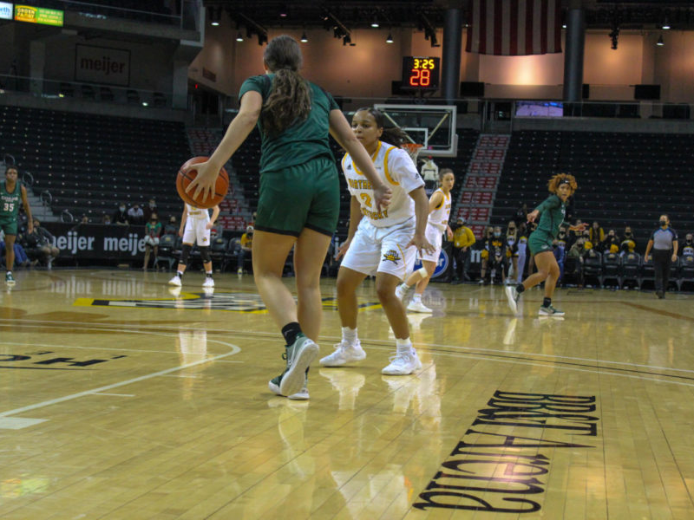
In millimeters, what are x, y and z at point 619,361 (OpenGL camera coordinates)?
(2068, -773, -6164)

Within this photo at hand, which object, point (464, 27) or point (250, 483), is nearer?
point (250, 483)

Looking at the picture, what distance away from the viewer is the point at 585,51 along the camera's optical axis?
38.3 m

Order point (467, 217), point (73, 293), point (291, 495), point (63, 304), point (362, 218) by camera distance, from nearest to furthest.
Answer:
point (291, 495)
point (362, 218)
point (63, 304)
point (73, 293)
point (467, 217)

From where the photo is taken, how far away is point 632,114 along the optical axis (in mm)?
30134

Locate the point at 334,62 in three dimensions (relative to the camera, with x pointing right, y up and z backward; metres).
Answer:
(-0.61, 9.61, -39.73)

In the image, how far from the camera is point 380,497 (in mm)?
2540

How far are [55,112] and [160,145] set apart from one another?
149 inches

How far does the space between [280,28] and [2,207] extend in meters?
29.1

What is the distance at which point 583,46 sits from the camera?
3257cm

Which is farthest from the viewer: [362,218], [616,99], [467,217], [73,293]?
[616,99]

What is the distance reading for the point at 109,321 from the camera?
25.8ft

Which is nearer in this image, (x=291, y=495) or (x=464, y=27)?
(x=291, y=495)

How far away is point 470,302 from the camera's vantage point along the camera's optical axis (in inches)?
506

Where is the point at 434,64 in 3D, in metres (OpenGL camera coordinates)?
(3.17, 7.11, -29.64)

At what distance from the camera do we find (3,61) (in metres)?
31.8

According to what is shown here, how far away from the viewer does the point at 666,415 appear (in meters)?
4.06

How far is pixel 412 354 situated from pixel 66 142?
24777 mm

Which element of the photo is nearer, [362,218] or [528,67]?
[362,218]

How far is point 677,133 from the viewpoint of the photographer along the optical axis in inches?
1168

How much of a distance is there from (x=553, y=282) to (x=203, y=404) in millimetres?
7796

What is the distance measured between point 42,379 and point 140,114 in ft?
93.1

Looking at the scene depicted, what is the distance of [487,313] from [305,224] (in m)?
6.97
